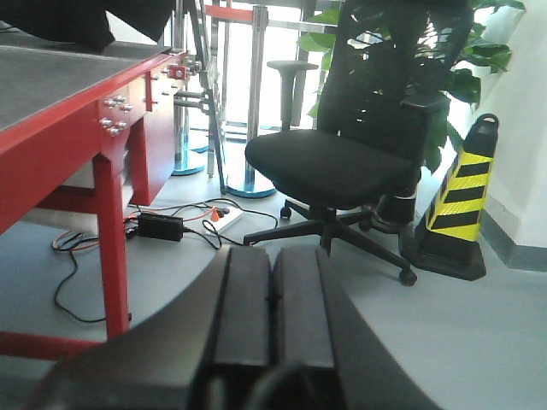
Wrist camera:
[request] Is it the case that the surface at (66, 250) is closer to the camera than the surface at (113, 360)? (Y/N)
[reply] N
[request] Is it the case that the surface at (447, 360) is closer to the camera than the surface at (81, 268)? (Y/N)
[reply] Y
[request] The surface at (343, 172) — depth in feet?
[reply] approximately 4.3 feet
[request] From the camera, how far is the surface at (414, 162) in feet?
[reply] approximately 4.6 feet
